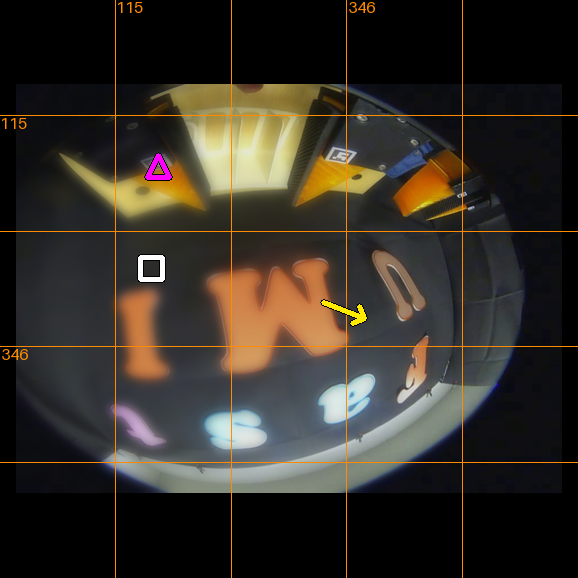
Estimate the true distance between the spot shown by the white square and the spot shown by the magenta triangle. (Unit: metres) approx. 0.495 m
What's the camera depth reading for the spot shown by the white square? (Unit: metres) approx. 0.416 m
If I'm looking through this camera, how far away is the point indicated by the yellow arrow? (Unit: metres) approx. 0.532 m
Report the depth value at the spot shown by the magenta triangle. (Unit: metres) approx. 0.052 m
